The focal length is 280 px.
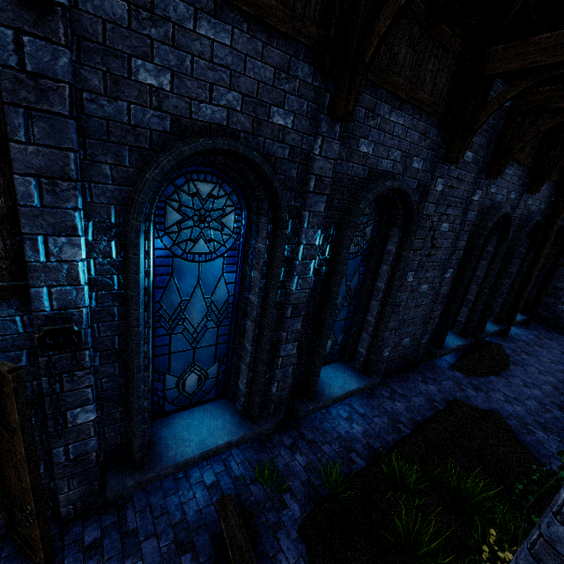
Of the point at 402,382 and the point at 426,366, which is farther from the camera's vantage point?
the point at 426,366

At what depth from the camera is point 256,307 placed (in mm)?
4094

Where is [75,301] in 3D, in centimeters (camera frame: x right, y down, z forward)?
(-203, 20, 277)

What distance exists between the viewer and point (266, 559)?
11.5ft

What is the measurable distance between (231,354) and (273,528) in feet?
7.97

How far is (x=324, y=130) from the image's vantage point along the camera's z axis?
3.69m

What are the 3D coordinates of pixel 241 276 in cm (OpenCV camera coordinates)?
(-61, -9, 431)

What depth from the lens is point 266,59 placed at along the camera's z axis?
3047 mm

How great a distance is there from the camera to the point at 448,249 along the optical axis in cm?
693

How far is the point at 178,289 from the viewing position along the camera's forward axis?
12.5 feet

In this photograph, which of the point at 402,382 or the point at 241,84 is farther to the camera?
the point at 402,382

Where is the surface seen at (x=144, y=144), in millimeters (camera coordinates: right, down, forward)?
(-1319, -1311, 2697)

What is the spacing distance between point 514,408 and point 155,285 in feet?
29.2

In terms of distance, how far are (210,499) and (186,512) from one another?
342 millimetres

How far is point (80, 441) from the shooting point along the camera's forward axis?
330 centimetres

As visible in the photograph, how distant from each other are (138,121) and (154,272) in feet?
5.56

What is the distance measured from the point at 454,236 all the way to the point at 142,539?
806 cm

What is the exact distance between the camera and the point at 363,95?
154 inches

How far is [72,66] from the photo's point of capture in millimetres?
2250

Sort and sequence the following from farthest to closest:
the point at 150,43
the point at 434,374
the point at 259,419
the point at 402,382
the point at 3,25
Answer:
the point at 434,374 > the point at 402,382 > the point at 259,419 > the point at 150,43 > the point at 3,25

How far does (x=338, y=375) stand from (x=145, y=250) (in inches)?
191

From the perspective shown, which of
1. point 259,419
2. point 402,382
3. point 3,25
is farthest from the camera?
point 402,382

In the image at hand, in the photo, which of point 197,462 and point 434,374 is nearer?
point 197,462
